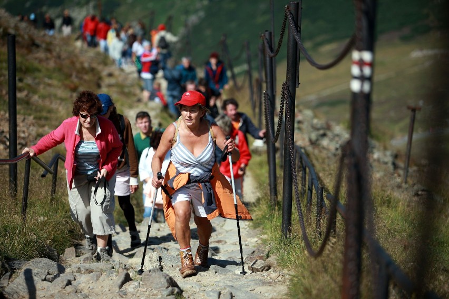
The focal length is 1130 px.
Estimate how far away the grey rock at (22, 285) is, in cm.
935.2
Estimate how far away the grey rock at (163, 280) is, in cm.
946.1
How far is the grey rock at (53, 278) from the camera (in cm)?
975.8
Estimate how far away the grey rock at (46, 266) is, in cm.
1014.8
